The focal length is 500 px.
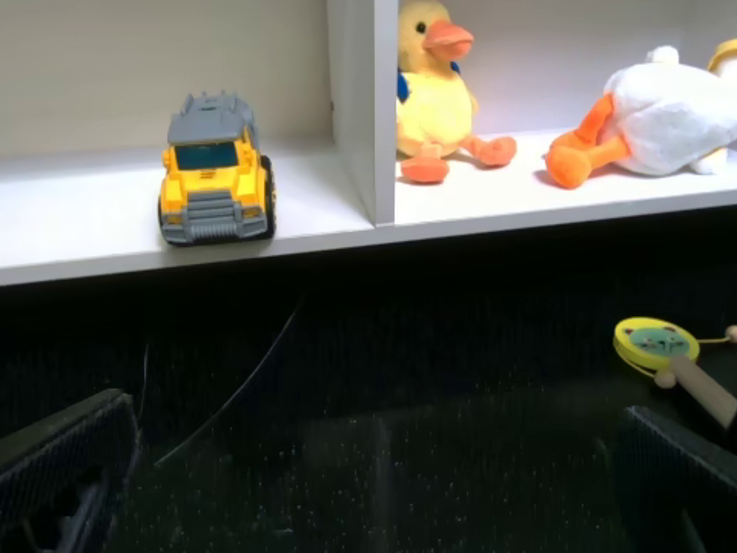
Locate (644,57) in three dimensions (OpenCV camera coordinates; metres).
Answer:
(0.241, -0.191, 0.443)

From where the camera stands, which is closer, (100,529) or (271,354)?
(100,529)

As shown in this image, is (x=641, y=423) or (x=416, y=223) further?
(x=416, y=223)

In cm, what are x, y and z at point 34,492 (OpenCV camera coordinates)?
(-4.7, 3.0, 6.8)

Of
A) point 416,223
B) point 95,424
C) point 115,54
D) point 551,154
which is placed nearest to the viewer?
point 95,424

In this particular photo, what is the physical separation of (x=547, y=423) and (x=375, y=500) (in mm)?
114

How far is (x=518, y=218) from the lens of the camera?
31.7 centimetres

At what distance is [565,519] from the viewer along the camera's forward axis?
24.8 cm

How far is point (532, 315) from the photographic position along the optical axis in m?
0.382

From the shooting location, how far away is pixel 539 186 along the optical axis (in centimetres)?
34.7

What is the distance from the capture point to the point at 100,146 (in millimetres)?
420

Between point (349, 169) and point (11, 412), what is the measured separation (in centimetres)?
27.8

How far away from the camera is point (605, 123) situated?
1.150 ft

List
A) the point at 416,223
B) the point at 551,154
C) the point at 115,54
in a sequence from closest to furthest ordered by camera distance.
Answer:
1. the point at 416,223
2. the point at 551,154
3. the point at 115,54

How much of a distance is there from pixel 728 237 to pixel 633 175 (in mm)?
195

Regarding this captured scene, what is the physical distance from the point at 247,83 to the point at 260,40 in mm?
36

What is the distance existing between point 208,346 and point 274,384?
0.067 m

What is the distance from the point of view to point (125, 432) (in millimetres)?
94

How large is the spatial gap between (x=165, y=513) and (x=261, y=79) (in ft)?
1.099

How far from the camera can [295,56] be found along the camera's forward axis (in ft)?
1.357

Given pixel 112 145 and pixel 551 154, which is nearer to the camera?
pixel 551 154

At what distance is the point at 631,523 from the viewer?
92 mm

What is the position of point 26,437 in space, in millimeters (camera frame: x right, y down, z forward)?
(-53, 25, 74)
